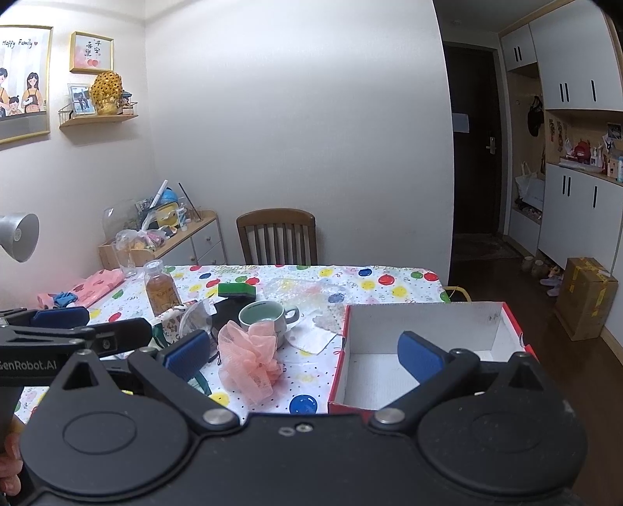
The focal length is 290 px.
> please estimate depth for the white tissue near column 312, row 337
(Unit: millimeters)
555 millimeters.
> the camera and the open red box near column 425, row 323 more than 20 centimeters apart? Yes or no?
Yes.
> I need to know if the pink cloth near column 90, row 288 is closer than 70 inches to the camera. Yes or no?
Yes.
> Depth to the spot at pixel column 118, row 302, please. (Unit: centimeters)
77.1 centimeters.
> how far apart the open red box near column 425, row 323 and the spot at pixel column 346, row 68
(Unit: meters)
1.225 meters.
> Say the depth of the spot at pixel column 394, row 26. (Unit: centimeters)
97.9 centimeters.
